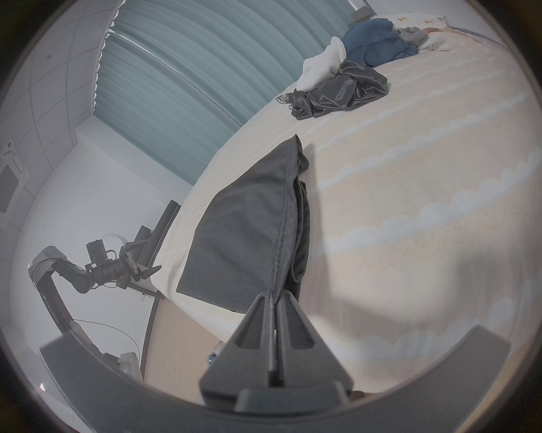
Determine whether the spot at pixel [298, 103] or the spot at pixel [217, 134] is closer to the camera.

The spot at pixel [298, 103]

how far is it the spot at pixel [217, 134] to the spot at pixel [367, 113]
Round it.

198 centimeters

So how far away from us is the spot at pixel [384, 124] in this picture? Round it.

13 centimeters

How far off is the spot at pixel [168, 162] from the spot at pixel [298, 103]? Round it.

272 centimeters

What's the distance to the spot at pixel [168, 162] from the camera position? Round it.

215 centimeters

